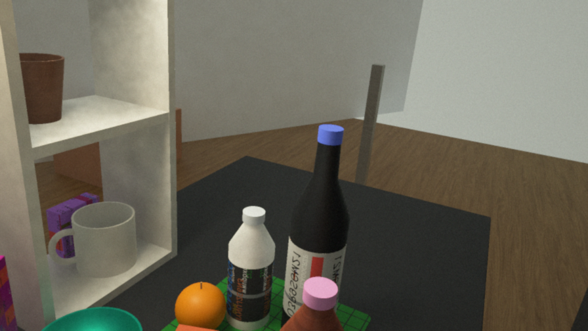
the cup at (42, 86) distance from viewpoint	0.54 meters
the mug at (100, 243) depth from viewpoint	0.65 meters
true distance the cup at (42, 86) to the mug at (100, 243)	0.24 meters
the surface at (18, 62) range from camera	0.44 meters
